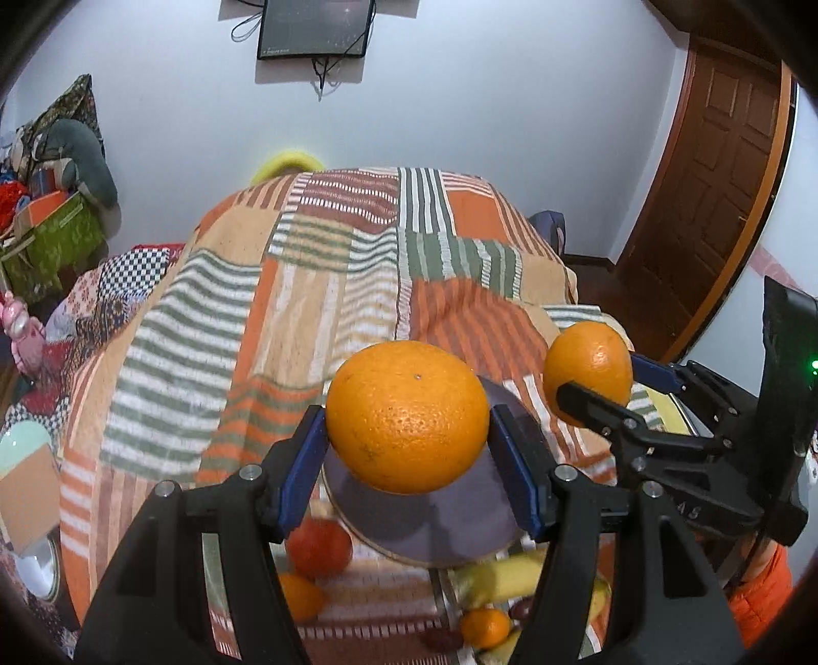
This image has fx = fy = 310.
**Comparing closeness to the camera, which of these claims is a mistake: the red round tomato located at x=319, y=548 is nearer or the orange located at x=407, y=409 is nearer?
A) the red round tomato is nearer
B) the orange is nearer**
A)

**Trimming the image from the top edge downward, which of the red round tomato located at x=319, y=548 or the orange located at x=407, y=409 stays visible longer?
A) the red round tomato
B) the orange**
A)

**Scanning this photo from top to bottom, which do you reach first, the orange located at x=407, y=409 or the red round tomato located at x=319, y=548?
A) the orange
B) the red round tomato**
A)

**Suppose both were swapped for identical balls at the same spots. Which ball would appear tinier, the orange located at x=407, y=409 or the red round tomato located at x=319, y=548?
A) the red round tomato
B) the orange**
A)

